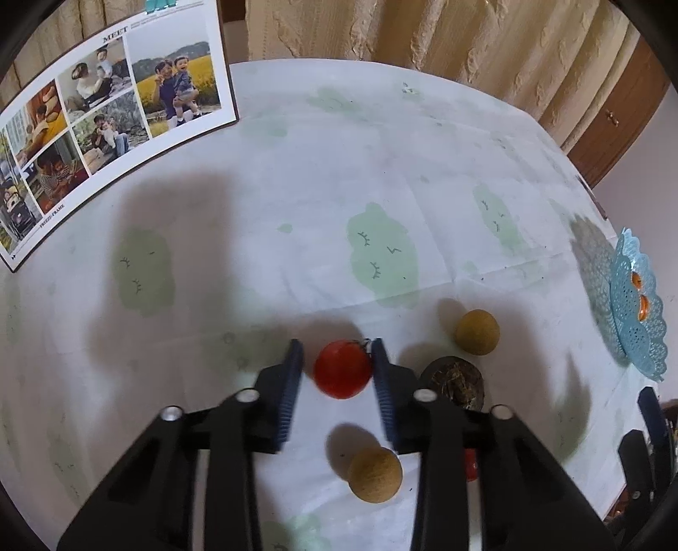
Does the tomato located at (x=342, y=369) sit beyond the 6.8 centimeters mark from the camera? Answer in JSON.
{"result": true}
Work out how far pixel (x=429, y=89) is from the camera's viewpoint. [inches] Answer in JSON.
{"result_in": 10.8}
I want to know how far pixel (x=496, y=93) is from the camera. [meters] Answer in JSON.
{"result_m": 0.512}
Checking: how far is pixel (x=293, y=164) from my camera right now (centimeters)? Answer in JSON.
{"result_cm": 17.8}
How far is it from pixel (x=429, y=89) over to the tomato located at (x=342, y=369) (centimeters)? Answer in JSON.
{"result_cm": 36.6}
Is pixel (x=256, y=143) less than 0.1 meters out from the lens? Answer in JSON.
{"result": false}
